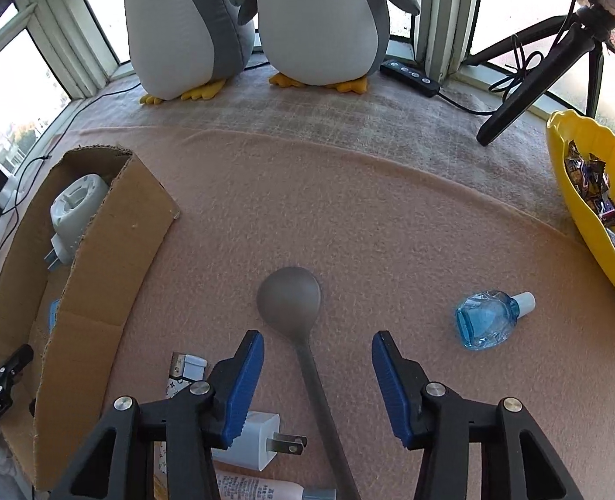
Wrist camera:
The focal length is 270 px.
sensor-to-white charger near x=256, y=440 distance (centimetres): 9.0
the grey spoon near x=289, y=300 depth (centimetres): 14.9
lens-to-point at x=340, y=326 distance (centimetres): 14.0
